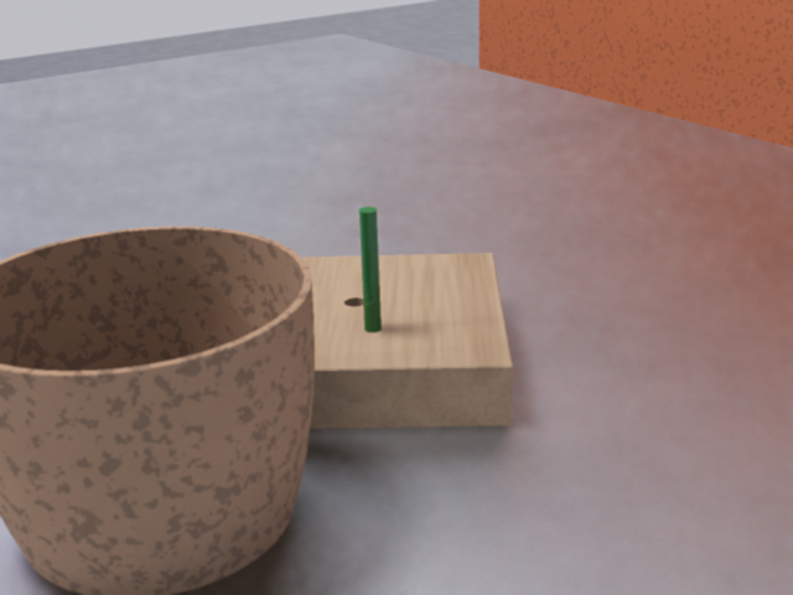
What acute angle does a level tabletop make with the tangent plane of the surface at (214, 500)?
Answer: ~81°
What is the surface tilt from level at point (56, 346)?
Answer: ~83°
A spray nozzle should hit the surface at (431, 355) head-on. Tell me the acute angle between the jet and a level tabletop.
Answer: ~90°
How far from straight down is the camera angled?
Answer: ~66°
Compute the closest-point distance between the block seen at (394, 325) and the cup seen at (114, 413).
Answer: ~0.9 centimeters
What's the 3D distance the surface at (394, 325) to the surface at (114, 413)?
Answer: ~14.2 centimeters
